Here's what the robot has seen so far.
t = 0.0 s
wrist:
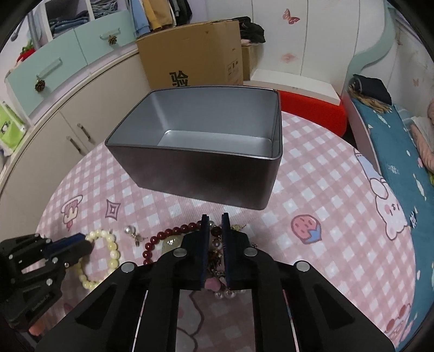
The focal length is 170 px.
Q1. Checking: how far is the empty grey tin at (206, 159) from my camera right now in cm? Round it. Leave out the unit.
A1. 11

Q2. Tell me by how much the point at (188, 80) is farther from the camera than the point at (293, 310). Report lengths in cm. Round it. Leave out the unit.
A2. 65

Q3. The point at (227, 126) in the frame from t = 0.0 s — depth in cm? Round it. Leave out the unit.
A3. 20

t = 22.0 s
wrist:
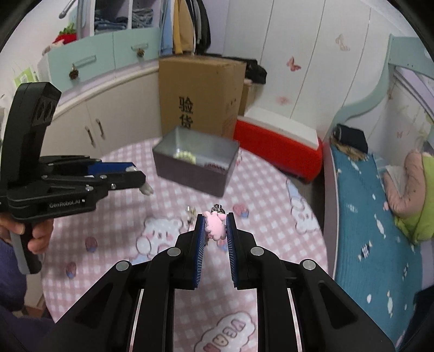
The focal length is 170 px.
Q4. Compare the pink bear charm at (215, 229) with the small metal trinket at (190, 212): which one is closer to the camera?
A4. pink bear charm

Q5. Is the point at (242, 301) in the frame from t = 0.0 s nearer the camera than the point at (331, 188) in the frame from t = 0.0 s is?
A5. Yes.

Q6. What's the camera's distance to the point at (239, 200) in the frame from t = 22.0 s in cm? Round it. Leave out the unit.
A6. 32

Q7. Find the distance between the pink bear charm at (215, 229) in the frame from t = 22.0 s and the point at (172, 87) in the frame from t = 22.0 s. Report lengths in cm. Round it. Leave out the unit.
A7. 100

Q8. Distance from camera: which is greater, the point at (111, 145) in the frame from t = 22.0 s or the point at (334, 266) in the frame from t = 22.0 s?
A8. point at (111, 145) in the frame from t = 22.0 s

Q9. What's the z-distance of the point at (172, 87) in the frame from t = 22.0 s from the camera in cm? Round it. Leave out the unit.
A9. 88

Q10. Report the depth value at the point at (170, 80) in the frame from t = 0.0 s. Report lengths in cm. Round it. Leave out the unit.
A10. 74

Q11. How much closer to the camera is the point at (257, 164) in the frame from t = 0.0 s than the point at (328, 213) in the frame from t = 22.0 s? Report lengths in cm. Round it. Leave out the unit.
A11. 71

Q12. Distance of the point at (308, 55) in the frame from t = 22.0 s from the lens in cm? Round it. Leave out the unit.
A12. 91

